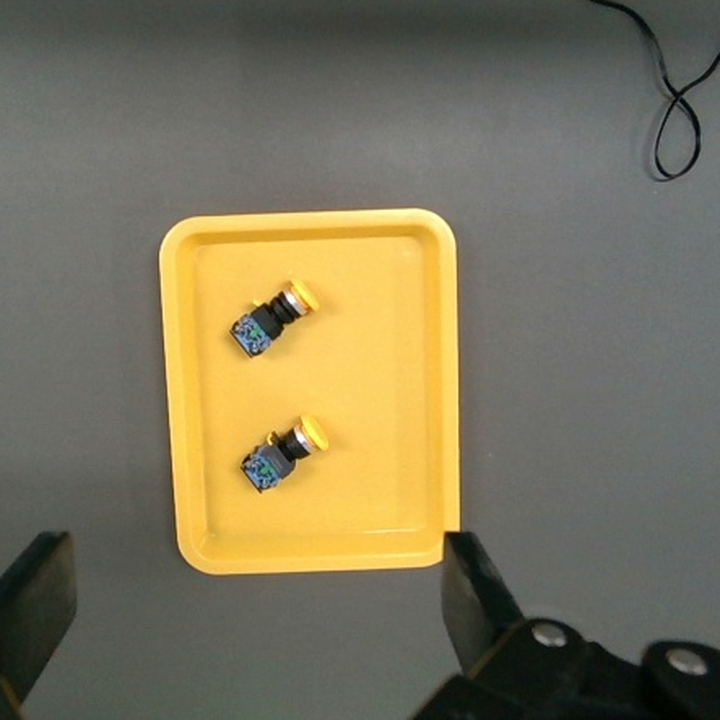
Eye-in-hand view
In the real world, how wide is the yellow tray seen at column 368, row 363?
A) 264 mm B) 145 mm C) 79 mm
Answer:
A
